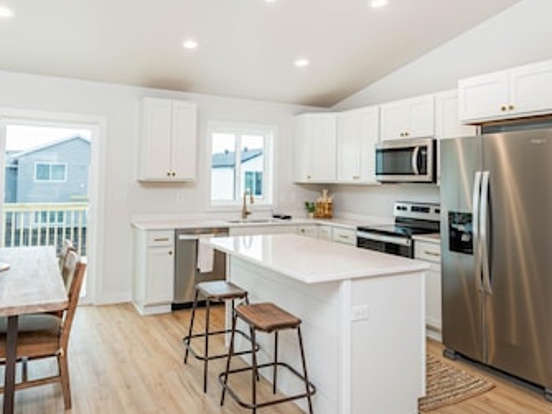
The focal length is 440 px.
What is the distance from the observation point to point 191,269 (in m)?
4.65

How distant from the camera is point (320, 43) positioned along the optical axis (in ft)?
13.8

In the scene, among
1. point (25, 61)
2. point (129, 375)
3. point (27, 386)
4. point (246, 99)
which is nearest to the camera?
point (27, 386)

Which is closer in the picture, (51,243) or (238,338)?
(238,338)

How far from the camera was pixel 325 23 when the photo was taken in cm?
385

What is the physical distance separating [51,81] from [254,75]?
7.12 ft

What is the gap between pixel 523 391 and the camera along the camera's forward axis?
3.13 metres

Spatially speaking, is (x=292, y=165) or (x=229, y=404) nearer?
(x=229, y=404)

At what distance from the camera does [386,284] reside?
2.50m

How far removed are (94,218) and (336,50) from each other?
123 inches

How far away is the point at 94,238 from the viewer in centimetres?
466

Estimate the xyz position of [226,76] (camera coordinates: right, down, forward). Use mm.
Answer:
(-569, -1474, 4746)

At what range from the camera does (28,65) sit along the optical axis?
13.3 ft

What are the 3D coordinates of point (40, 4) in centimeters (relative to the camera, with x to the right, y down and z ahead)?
(-182, -156, 311)

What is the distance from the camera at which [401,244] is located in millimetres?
4126

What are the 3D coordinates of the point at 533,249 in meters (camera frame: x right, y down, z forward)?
(1.66, 0.26, 2.99)

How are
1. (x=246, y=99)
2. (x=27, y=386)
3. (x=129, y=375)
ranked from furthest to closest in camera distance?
(x=246, y=99) > (x=129, y=375) > (x=27, y=386)

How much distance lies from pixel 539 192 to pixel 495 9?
191 centimetres

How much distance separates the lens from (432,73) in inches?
182

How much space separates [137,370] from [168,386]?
0.37 meters

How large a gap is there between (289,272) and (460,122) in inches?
95.8

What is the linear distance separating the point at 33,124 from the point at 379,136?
3.71m
